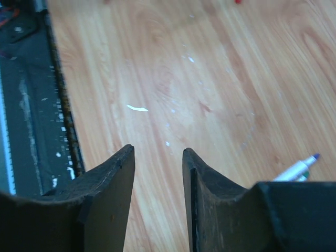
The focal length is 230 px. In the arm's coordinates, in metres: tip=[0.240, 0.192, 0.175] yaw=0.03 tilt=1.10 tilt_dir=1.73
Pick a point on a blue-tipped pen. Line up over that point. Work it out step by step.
Blue-tipped pen: pixel (297, 170)
Spot straight below the gripper: (193, 162)
Gap right in the image ≈ 0.121 m
Gap up in the image ≈ -0.012 m
Image right, in the arm's axes = (cos(yaw), sin(yaw)) = (cos(0.03), sin(0.03)) = (1.000, 0.030)
Image up, in the arm's axes = (-sin(yaw), cos(yaw)) = (-0.030, 1.000)
Move = gap right × image right + gap up × image up = 0.121 × (1.000, 0.030) + (-0.012) × (-0.030, 1.000) = (0.121, -0.008) m
Target = tip + move = (0.240, 0.192) + (0.121, -0.008) = (0.361, 0.184) m
Length of the move = √(0.121² + (-0.008)²) = 0.121 m
Lined up already (within 0.02 m)? 0.121 ≥ 0.02, so no
